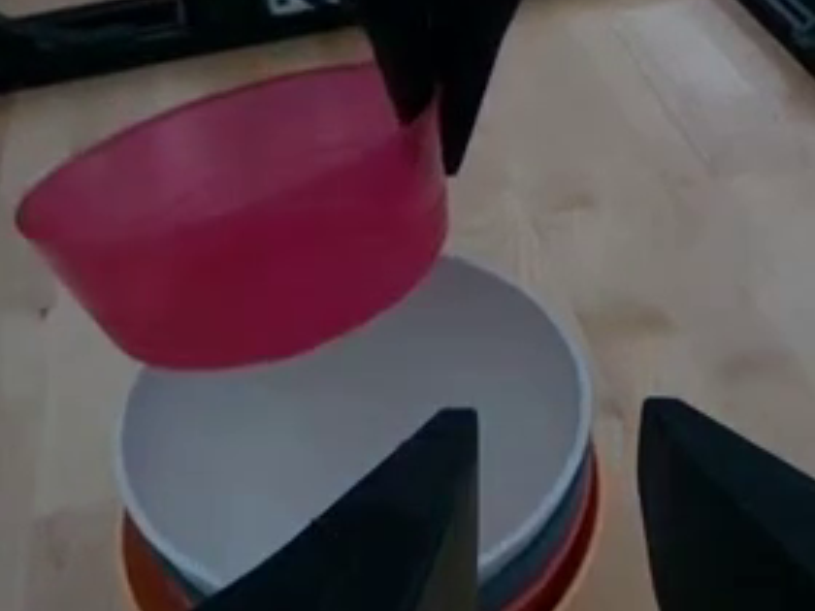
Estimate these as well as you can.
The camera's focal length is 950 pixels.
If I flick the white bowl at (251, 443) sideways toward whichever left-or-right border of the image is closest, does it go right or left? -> left
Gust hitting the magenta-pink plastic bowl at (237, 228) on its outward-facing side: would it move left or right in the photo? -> right
